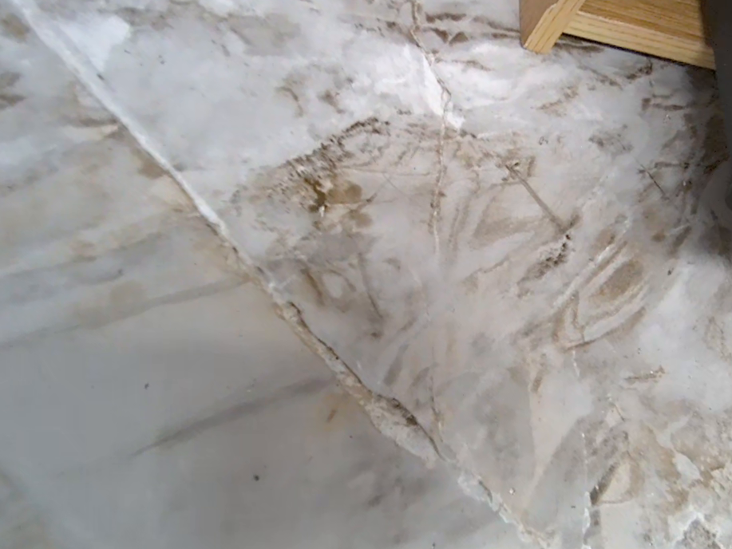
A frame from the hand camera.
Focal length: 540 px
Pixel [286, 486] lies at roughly 16.6 cm from the camera.
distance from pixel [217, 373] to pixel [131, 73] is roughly 9.3 cm
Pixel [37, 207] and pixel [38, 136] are 2.0 cm apart.
